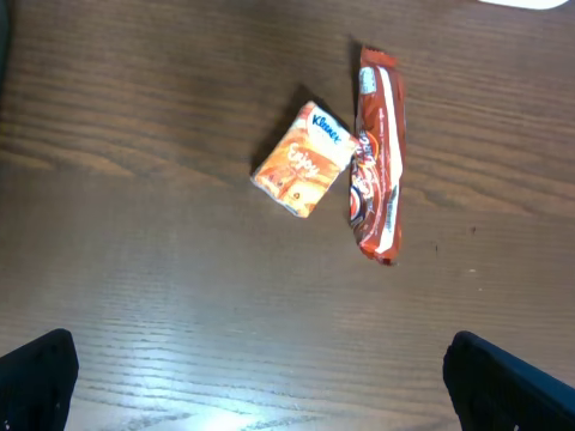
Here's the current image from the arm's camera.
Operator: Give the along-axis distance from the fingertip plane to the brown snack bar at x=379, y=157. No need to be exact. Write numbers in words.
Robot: Twenty-two centimetres
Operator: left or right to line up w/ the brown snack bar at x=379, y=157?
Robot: Right
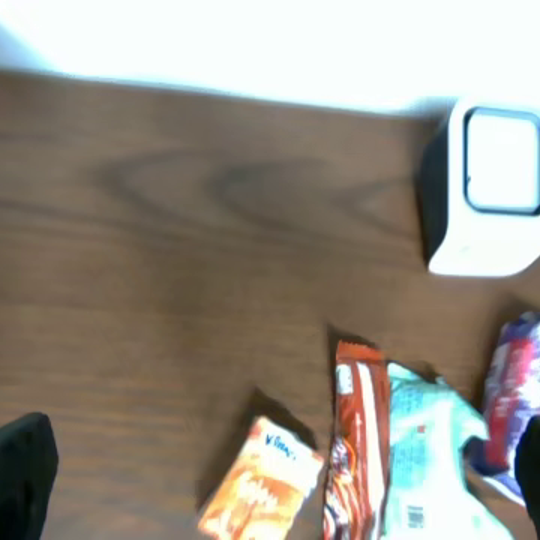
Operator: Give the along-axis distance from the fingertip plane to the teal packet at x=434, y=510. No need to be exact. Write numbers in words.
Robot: Thirteen centimetres
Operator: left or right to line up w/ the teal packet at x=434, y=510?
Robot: Right
